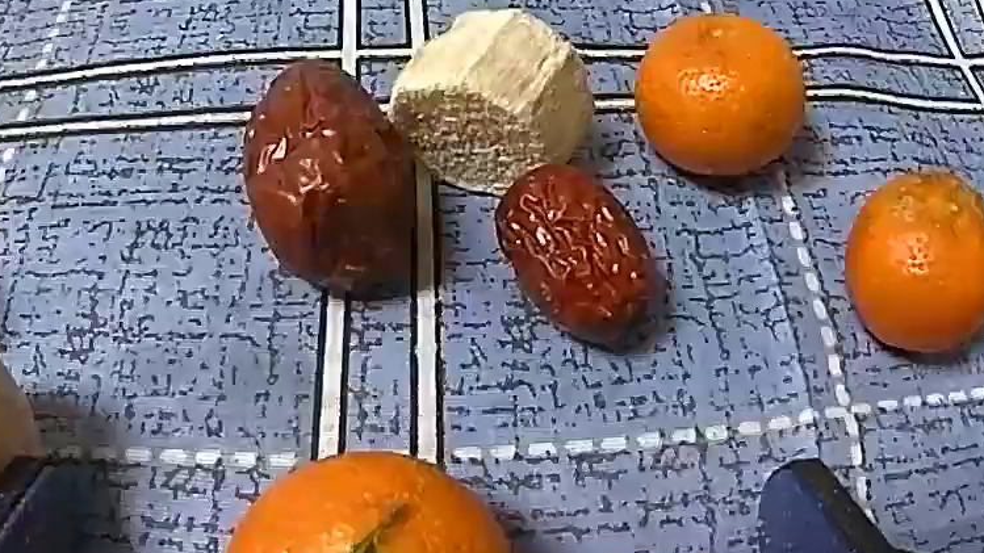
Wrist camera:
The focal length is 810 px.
> Does the left side of the frame lie nearer to the big date near <327, 176> than the right side does?
yes
> With a horizontal ruler's zero at the left edge of the photo, which has the larger reading, the big date near <327, 176> or the pale sugarcane chunk near <494, 97>?
the pale sugarcane chunk
> Scanning upward from the bottom edge of the image, which of the pale sugarcane chunk near <494, 97> or the smaller date near <577, 252> do you hit first?
the smaller date
> Measuring in pixels up from the bottom edge of the photo, is the smaller date near <577, 252> at a lesser height than the pale sugarcane chunk near <494, 97>?
yes
